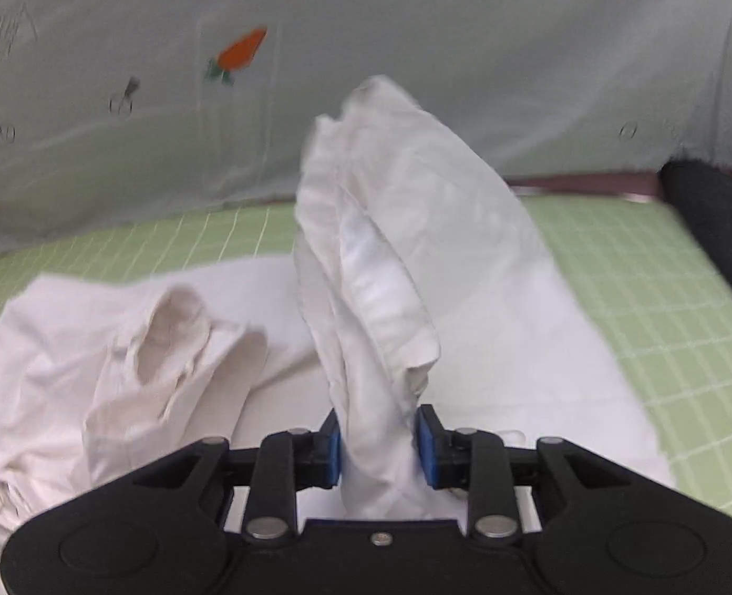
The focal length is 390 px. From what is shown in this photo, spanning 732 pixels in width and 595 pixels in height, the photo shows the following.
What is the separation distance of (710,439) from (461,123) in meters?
0.386

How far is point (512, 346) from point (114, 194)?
0.504 metres

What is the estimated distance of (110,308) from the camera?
22.2 centimetres

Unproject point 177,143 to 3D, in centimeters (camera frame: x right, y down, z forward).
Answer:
(-21.9, -18.0, 39.1)

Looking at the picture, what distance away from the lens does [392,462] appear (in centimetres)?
11.2

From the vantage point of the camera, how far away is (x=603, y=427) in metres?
0.188

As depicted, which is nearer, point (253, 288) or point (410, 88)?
point (253, 288)

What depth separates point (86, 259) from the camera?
40.7cm

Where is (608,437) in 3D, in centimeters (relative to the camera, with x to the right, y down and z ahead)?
(13.9, 7.9, 18.3)

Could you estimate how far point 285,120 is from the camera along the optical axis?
1.261 feet

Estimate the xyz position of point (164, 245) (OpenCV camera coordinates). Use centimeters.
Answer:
(-23.3, -6.2, 40.7)

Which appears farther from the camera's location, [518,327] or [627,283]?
[627,283]

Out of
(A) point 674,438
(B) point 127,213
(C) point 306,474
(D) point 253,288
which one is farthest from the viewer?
(B) point 127,213

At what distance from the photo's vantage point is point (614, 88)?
1.096 feet

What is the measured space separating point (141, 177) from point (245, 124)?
160 mm

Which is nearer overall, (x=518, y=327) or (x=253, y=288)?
(x=518, y=327)

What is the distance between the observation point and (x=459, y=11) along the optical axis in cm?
29.3

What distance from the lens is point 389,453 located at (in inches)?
4.46

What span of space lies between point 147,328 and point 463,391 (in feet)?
0.605

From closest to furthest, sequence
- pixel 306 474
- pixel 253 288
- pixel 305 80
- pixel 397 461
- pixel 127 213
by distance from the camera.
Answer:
pixel 306 474
pixel 397 461
pixel 253 288
pixel 305 80
pixel 127 213

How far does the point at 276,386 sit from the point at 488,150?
34.8 centimetres

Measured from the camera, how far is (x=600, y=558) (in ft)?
0.130

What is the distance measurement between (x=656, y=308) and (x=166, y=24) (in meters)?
0.539
